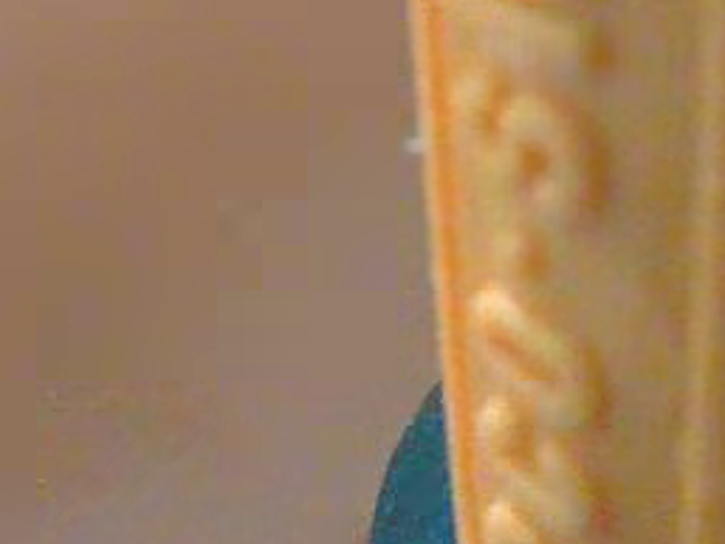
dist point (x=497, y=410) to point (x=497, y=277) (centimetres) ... 0.9
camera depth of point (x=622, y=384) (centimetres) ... 6.0
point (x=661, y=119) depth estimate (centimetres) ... 5.1
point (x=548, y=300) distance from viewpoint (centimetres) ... 6.1
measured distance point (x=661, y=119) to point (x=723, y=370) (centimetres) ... 1.3
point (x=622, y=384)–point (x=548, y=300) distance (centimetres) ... 0.6
